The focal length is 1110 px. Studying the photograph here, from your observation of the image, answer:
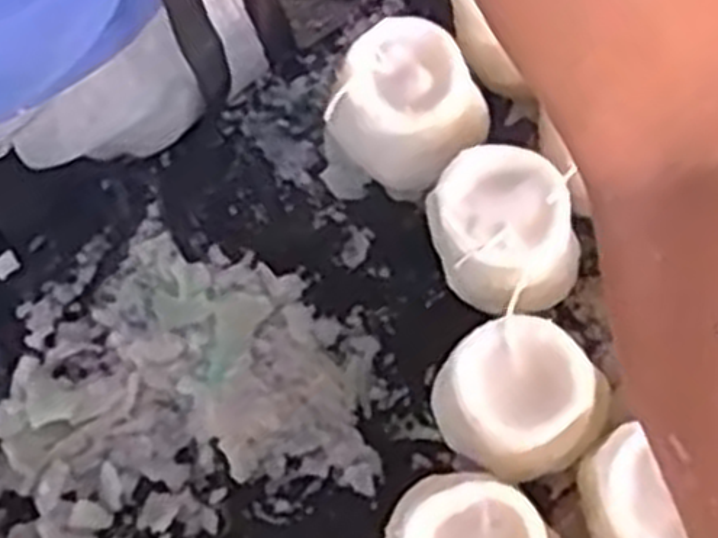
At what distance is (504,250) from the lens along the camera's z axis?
518 millimetres

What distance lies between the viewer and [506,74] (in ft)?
1.936

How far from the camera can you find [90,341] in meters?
0.642

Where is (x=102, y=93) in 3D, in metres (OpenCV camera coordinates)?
(-0.131, -0.091, 0.590)

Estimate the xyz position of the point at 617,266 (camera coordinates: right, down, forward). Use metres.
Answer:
(0.079, -0.001, 0.336)

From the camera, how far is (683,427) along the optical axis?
32.7 cm

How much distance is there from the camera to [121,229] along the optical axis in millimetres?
661

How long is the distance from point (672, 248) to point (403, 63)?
269 mm

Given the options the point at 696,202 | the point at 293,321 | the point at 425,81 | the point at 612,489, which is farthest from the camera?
the point at 293,321

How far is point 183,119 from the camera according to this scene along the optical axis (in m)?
0.625

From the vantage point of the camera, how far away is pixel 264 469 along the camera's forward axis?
0.612 m

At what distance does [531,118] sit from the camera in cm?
63.5

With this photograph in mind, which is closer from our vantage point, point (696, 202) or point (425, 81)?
point (696, 202)

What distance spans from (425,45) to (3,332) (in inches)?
11.21

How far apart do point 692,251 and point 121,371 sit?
0.396 m

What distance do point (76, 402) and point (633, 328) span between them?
1.241 feet

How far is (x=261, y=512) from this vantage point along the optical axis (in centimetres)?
60.7

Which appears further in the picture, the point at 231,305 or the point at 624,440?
the point at 231,305

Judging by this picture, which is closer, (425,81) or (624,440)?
(624,440)

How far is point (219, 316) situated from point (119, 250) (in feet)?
0.250

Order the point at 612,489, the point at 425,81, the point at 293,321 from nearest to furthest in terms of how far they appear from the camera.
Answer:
the point at 612,489 < the point at 425,81 < the point at 293,321

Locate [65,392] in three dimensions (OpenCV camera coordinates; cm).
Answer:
(-15.4, 6.4, 63.4)

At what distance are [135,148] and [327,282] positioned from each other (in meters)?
0.138
